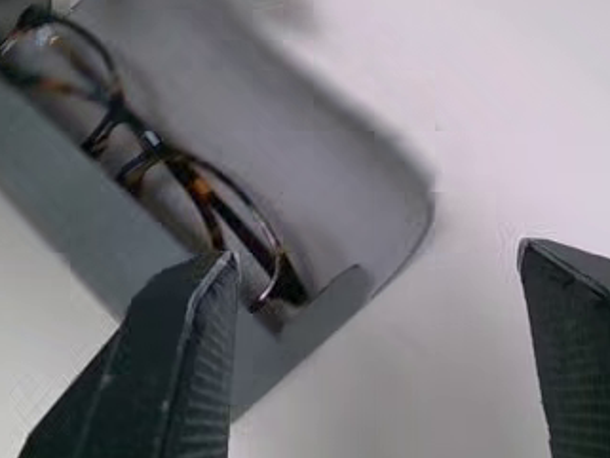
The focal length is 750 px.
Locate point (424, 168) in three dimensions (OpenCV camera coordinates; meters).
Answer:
(0.039, -0.020, 0.248)

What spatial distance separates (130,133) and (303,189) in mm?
58

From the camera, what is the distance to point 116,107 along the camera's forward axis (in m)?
0.24

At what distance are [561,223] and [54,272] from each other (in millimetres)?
156

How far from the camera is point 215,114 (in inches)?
9.90

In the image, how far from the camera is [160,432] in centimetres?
6.4

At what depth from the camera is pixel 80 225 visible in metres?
0.19

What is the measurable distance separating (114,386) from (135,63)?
8.12 inches

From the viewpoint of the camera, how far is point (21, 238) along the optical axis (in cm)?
21.5

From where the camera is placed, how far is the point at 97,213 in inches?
7.50

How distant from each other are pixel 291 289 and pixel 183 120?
0.07m

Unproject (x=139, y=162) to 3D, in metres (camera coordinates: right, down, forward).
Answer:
(-0.051, -0.020, 0.232)

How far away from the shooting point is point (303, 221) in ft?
0.76

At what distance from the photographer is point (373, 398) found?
19.8cm

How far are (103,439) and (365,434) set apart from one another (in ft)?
0.45

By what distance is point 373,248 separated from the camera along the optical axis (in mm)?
229

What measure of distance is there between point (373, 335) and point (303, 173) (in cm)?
6.0

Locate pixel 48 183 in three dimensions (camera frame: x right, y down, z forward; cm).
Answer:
(-6.7, -1.2, 19.7)
